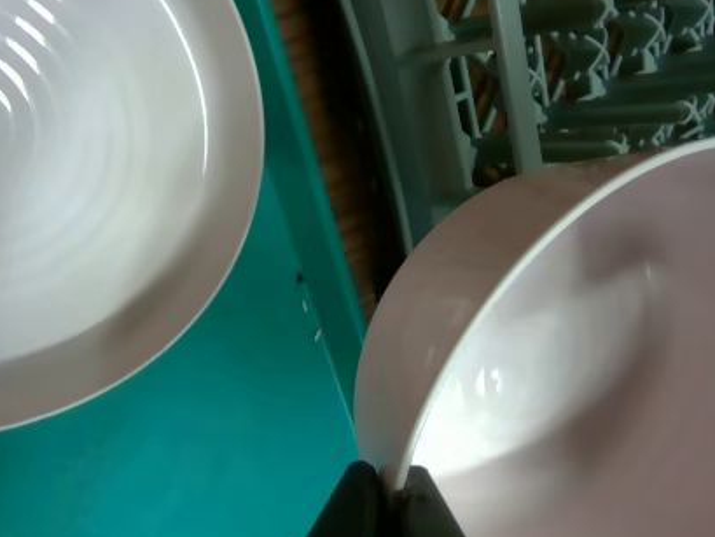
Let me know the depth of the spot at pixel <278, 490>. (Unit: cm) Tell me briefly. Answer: I'd say 26.7 cm.
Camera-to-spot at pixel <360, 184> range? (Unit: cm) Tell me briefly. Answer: That's 26.3 cm.
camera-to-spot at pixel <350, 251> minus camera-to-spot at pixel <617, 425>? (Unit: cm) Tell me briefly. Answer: Around 11.6 cm deeper.
